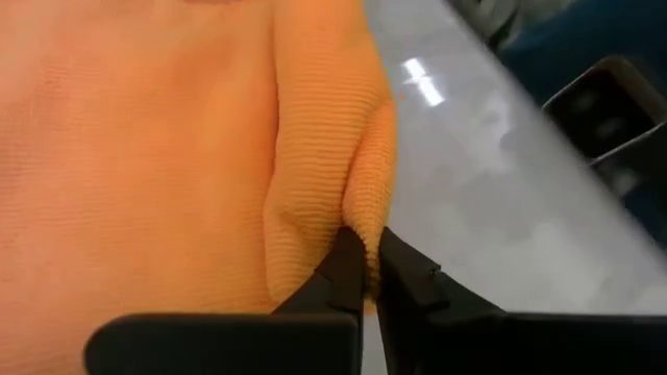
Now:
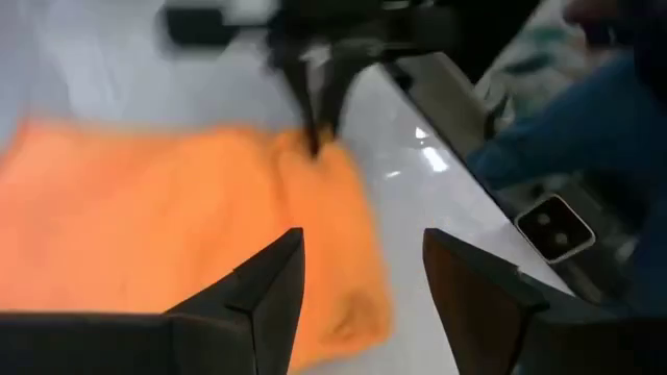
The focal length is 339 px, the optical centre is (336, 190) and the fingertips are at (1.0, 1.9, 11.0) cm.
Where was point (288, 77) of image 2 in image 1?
out of view
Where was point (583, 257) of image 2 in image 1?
[639, 154]
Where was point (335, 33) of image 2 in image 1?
out of view
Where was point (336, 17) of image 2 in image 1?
out of view
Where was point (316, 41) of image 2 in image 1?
out of view
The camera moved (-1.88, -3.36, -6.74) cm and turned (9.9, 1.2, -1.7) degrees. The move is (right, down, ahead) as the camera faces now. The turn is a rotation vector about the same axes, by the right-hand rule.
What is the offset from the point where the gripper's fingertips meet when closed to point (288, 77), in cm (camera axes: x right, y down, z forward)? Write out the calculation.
Same point in image 1: out of view, so can't triangulate
Estimated depth ≈ 22.3 cm
Right of the camera = (x - centre x) × depth / focal length = (288 - 336) × 22.3 / 339 = -3.2 cm
Down from the camera = (y - centre y) × depth / focal length = (77 - 190) × 22.3 / 339 = -7.4 cm
Offset = (right, down, depth) - fingertips = (-3.2, -7.4, 22.3) - (1.0, 1.9, 11.0) = (-4.2, -9.3, 11.3) cm
Between the fingers? no
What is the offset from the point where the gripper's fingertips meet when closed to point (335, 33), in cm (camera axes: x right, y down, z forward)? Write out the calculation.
Same point in image 1: out of view, so can't triangulate
Estimated depth ≈ 21.5 cm
Right of the camera = (x - centre x) × depth / focal length = (335 - 336) × 21.5 / 339 = -0.1 cm
Down from the camera = (y - centre y) × depth / focal length = (33 - 190) × 21.5 / 339 = -10.0 cm
Offset = (right, down, depth) - fingertips = (-0.1, -10.0, 21.5) - (1.0, 1.9, 11.0) = (-1.1, -11.9, 10.5) cm
Between the fingers? no
